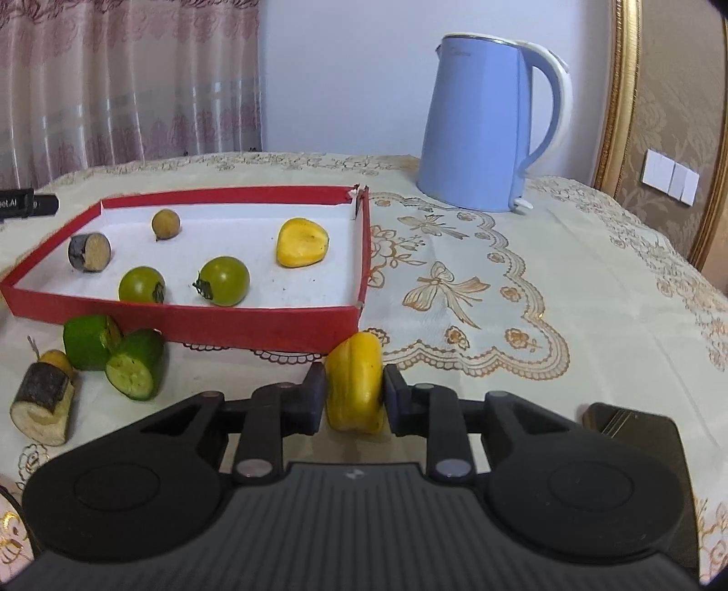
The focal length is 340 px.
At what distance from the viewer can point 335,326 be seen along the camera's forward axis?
17.4cm

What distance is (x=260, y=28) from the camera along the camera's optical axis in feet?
3.313

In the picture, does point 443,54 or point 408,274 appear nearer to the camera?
point 408,274

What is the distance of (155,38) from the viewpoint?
0.705m

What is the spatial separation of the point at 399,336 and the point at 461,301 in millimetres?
62

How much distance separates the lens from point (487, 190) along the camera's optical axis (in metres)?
0.388

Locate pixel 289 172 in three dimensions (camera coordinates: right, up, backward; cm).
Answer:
(-9.9, 17.7, -48.5)

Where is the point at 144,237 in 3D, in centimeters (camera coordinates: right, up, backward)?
(-21.4, 5.3, -29.5)

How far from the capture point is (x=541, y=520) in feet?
0.125

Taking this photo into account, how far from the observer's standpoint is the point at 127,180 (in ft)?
1.600

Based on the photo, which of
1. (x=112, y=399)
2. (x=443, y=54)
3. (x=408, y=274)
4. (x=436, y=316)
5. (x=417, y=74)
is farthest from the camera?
(x=417, y=74)

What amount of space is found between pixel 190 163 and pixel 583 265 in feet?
2.035

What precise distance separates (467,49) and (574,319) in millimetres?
321

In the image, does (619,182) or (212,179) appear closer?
(212,179)

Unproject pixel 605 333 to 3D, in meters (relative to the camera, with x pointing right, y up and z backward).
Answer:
(0.195, -0.035, -0.210)

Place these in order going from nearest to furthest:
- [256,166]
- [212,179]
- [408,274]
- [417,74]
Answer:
[408,274] < [212,179] < [256,166] < [417,74]

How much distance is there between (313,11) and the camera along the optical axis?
0.904m

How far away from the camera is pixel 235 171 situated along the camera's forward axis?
49.3 centimetres

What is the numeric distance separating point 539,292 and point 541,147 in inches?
8.12

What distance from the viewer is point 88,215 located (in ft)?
0.956

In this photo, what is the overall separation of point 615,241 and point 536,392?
1.134 ft

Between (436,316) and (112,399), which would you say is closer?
(112,399)

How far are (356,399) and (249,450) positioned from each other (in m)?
0.062
